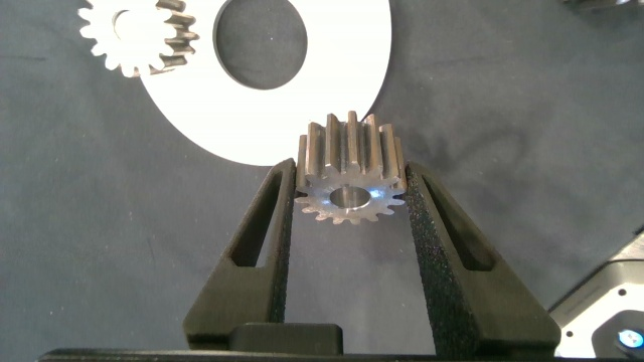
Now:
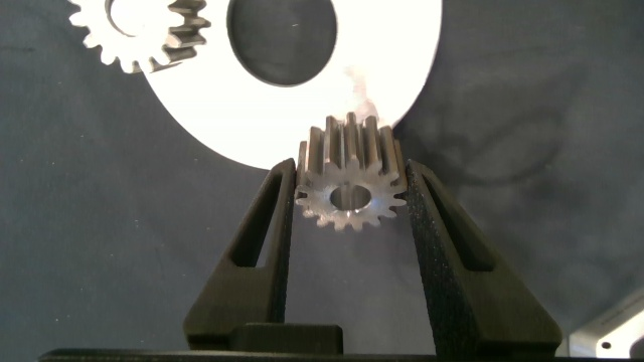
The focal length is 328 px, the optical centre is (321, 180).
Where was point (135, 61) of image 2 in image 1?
[135, 67]
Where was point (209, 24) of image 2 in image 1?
[198, 37]
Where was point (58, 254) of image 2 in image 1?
[56, 247]
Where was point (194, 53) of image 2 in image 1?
[185, 62]
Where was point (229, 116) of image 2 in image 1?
[216, 116]
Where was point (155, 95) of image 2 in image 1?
[150, 97]
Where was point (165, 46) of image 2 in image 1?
[161, 54]
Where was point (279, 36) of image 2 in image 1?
[258, 48]
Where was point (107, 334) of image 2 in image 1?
[99, 326]
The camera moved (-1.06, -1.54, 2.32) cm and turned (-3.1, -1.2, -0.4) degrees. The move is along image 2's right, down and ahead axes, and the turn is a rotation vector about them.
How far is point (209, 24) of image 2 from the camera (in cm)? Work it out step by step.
In image 1: (198, 37)
Lens distortion: small
Corrected for the turn = (198, 37) rotated by (3.1, 1.2, 0.4) degrees = (204, 16)
Shift in y = 16 - 24 = -8 px, too small to triangulate
Depth by eye ≈ 14.3 cm
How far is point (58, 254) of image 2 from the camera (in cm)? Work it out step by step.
In image 1: (56, 247)
Lens distortion: small
Corrected for the turn = (56, 247) rotated by (3.1, 1.2, 0.4) degrees = (69, 226)
Shift in y = 226 - 254 = -28 px
Pixels from centre = 226 - 180 = 46 px
Depth = (focal length · move down - pixels from centre · move ahead) / shift = (328 · (-1.54) - 46 · 2.32) / (-28) = (-505.12 - 106.72) / (-28) = -611.84 / (-28) = 21.9 cm
